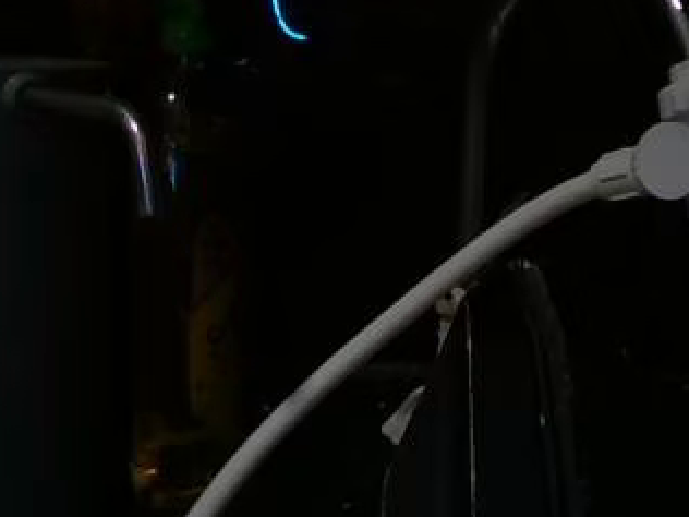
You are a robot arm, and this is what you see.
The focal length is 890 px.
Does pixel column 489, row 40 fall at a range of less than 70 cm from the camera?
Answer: Yes
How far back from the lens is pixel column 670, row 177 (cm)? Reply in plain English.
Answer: The camera sees pixel column 670, row 177 at a depth of 30.3 cm.
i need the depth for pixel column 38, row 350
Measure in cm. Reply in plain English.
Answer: In camera coordinates, pixel column 38, row 350 has a depth of 43.2 cm.
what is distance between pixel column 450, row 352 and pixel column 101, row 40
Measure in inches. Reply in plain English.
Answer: The Euclidean distance from pixel column 450, row 352 to pixel column 101, row 40 measures 19.2 in.
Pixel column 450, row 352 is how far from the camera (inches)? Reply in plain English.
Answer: The camera is separated from pixel column 450, row 352 by 3.4 in.
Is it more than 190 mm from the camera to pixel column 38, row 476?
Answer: Yes
